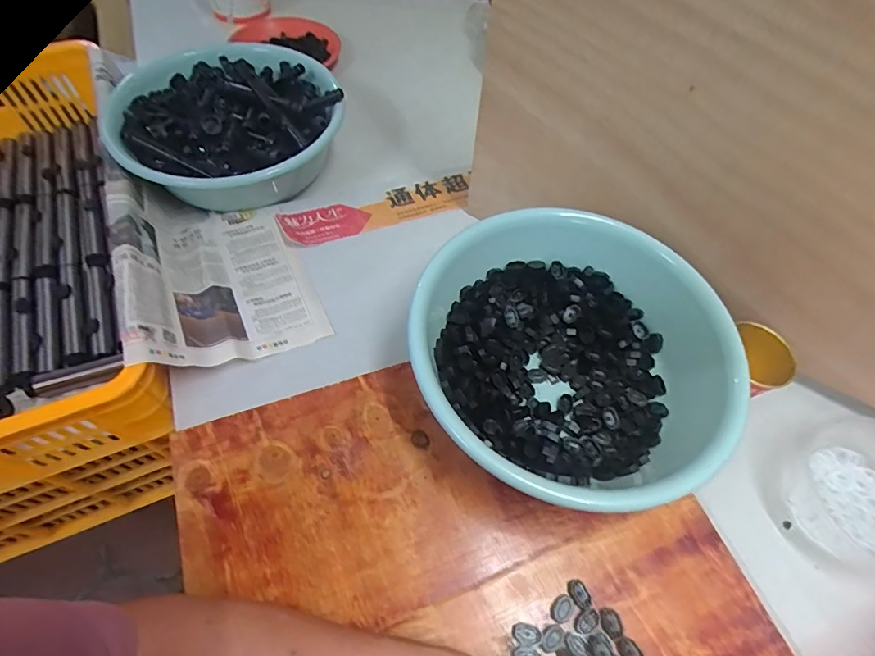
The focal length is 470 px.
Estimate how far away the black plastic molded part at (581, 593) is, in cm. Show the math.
Edge pixels: (570, 580), (589, 608)
True size ≈ 2.9 cm
Apparent size = √((589 − 570)² + (608 − 580)²) = 34 px
Depth = focal length × true size ÷ apparent size = 470 × 2.9 ÷ 34 = 40.1 cm
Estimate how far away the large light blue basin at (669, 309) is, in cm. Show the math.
Edge pixels: (408, 359), (747, 359)
True size ≈ 33.6 cm
Apparent size = 747 − 408 = 339 px
Depth = focal length × true size ÷ apparent size = 470 × 33.6 ÷ 339 = 46.6 cm
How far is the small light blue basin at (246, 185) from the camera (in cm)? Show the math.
Edge pixels: (99, 124), (341, 124)
True size ≈ 33.7 cm
Apparent size = 341 − 99 = 242 px
Depth = focal length × true size ÷ apparent size = 470 × 33.7 ÷ 242 = 65.5 cm
